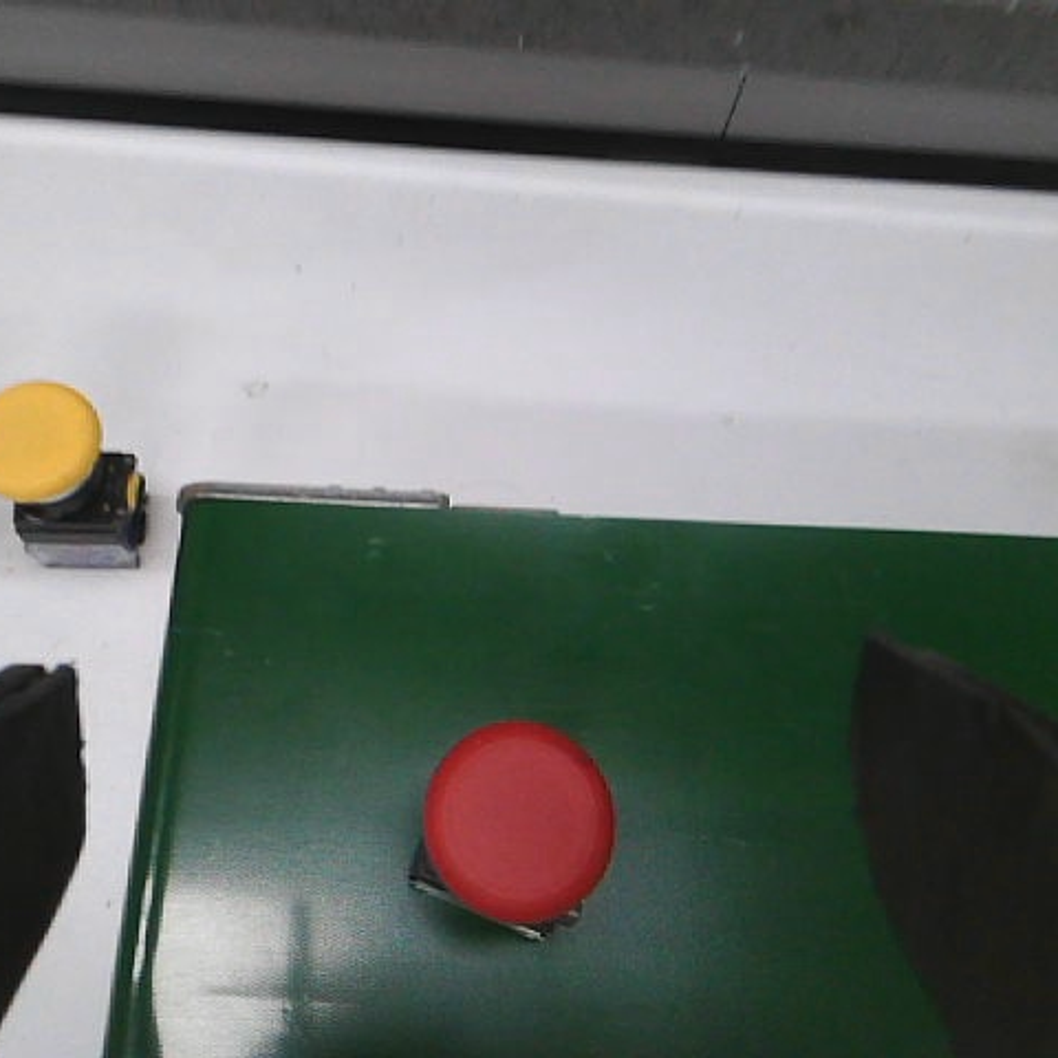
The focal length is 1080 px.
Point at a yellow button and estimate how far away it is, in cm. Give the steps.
Location: (34, 439)
Opposite edges: (35, 382), (35, 501)
Span in the image = 501 - 382 = 119 px
Physical span ≈ 3.6 cm
Distance from the camera = focal length * physical span / span in the image = 1080 * 3.6 / 119 = 32.7 cm
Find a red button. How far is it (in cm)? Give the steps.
Location: (519, 810)
Opposite edges: (520, 721), (520, 922)
Span in the image = 922 - 721 = 201 px
Physical span ≈ 3.8 cm
Distance from the camera = focal length * physical span / span in the image = 1080 * 3.8 / 201 = 20.4 cm
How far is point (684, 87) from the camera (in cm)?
42.6
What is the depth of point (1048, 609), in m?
0.313
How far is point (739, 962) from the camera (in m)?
0.272
